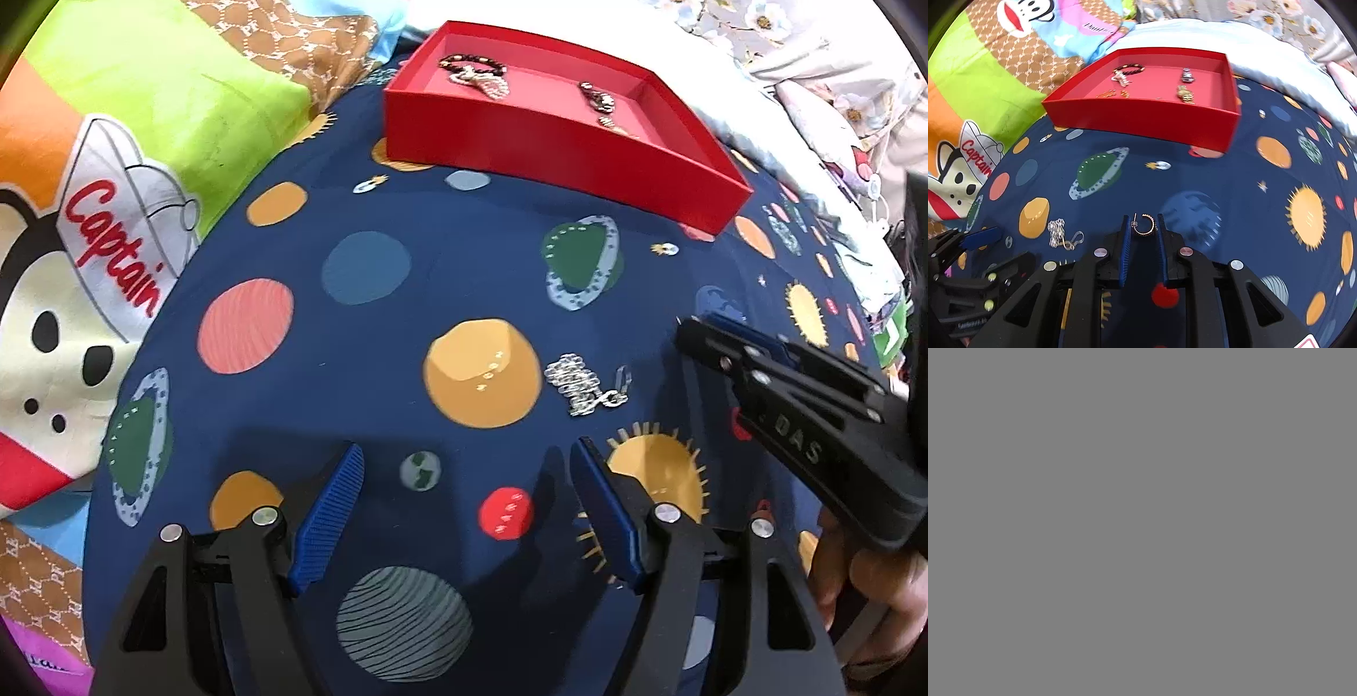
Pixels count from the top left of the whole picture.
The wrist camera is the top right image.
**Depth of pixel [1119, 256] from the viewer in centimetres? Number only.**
7.8

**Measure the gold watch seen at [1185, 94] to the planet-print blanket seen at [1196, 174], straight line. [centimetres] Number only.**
13.3

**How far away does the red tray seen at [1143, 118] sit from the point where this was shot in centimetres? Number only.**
15.7

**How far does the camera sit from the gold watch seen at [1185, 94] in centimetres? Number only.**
20.9

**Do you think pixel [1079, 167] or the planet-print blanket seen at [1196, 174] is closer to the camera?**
planet-print blanket seen at [1196, 174]

